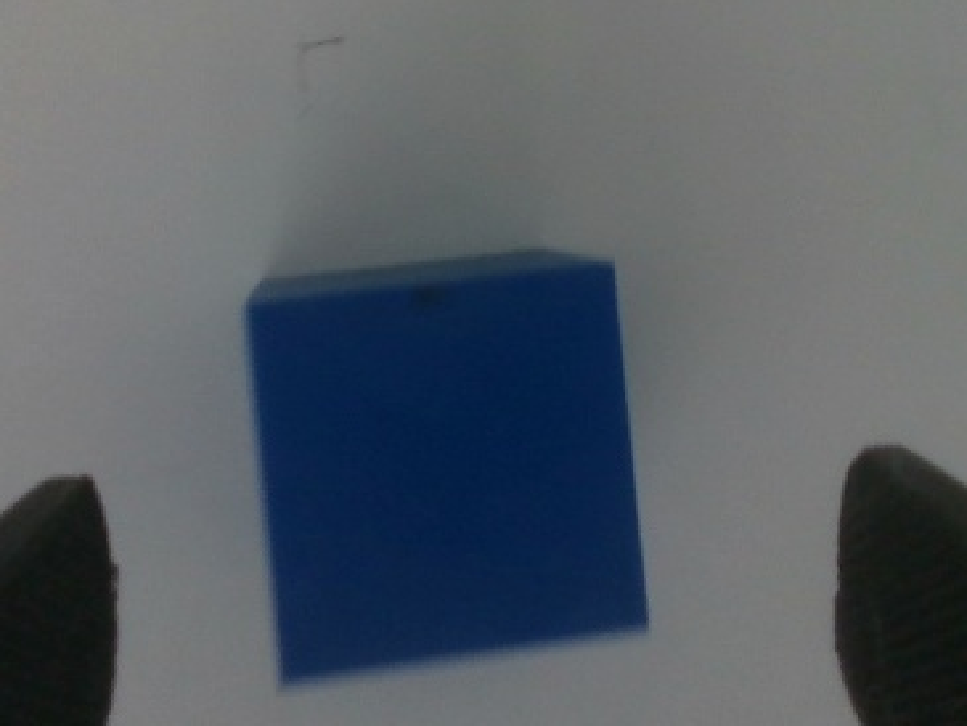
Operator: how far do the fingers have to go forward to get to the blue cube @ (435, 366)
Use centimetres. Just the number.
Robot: 4.9
